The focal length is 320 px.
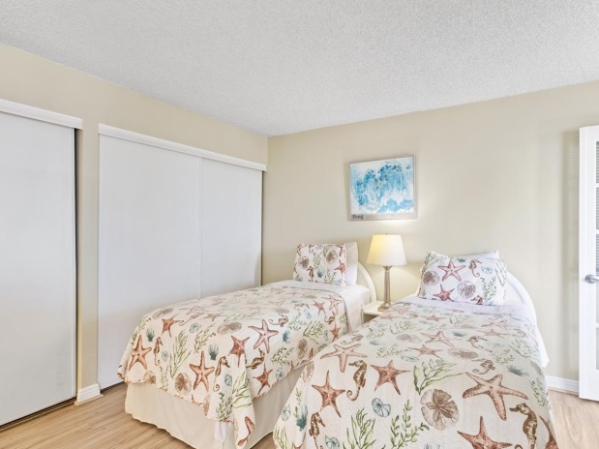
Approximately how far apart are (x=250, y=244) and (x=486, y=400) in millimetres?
3316

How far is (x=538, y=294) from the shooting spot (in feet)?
8.38

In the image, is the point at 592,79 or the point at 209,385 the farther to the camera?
the point at 592,79

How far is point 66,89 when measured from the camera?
2.64 metres

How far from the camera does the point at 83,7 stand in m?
1.94

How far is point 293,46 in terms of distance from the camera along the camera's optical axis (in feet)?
7.12

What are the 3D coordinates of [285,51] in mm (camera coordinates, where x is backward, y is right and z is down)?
(-2235, -73, -1147)

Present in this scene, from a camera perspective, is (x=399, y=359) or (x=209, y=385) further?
(x=209, y=385)

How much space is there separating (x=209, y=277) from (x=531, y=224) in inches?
125

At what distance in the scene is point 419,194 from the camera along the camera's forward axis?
318cm

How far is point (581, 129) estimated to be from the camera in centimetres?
236

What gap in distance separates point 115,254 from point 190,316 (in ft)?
3.65

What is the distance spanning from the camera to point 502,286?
2.28 meters

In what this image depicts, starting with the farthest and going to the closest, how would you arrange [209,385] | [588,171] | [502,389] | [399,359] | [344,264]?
[344,264]
[588,171]
[209,385]
[399,359]
[502,389]

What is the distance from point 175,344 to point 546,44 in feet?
9.91

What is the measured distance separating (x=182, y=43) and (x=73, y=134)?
3.85ft

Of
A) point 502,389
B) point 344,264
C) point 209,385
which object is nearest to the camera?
point 502,389

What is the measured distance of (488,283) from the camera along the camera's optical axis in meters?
2.28

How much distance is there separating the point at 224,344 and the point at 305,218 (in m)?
2.30

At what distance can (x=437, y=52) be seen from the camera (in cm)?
216

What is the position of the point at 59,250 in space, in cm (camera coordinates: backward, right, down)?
(-255, -174, 20)

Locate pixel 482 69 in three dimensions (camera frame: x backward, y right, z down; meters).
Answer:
(-2.34, 1.37, -1.14)

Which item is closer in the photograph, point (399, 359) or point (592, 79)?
point (399, 359)
